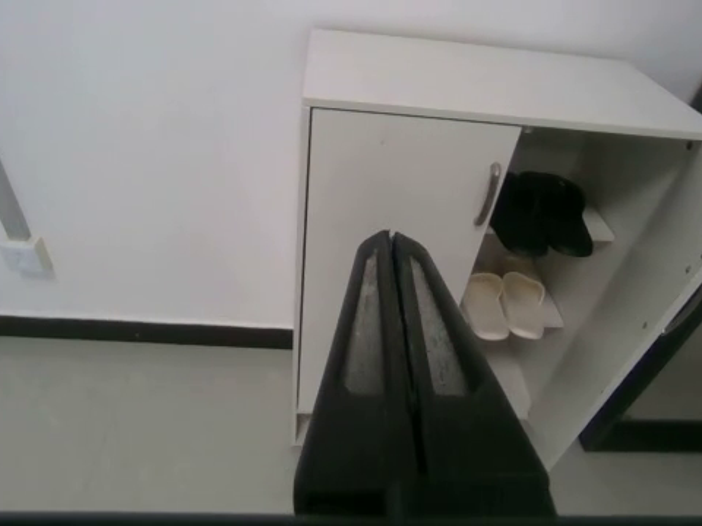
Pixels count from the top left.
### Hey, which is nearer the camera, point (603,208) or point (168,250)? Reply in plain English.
Comparing point (603,208) with point (168,250), the nearer to the camera is point (603,208).

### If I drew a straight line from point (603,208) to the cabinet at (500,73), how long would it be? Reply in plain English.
The cabinet at (500,73) lies at a distance from point (603,208) of about 0.268 m.

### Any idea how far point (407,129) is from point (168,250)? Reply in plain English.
Measured point to point, point (407,129) and point (168,250) are 0.560 m apart.

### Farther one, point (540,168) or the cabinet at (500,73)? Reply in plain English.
Comparing how far point (540,168) and the cabinet at (500,73) are from the camera, the farther is point (540,168).

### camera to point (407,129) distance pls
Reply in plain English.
The picture puts point (407,129) at a depth of 0.472 m.

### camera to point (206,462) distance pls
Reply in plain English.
The camera depth at point (206,462) is 0.855 m.

